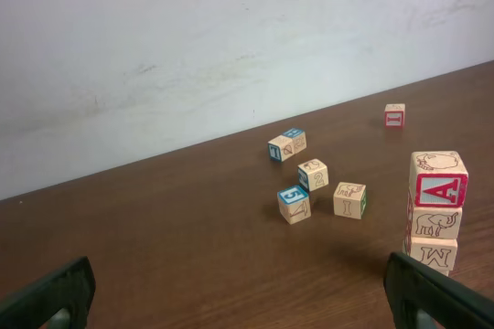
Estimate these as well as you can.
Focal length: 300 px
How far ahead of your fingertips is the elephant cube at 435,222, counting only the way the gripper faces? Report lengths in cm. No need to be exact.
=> 11 cm ahead.
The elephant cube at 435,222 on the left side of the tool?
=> No.
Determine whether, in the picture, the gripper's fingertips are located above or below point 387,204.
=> In the picture, the gripper's fingertips are below point 387,204.
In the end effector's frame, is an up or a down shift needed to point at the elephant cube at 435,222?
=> The gripper should go down.
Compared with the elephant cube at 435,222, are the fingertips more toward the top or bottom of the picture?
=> The fingertips are nearer the bottom of the picture than the elephant cube at 435,222.
